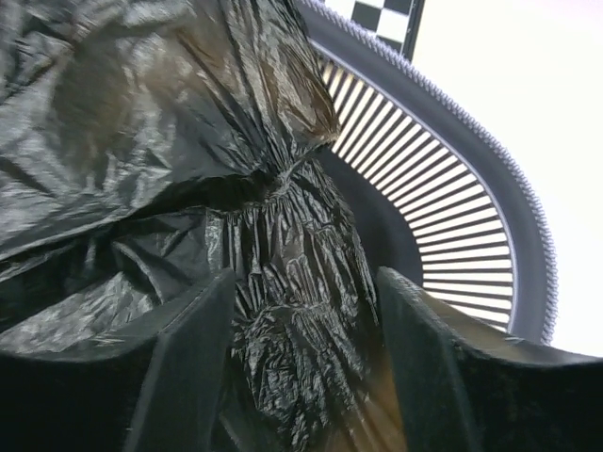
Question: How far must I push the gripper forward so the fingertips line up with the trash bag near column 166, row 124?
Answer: 37 mm more.

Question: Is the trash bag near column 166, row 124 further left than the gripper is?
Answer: Yep

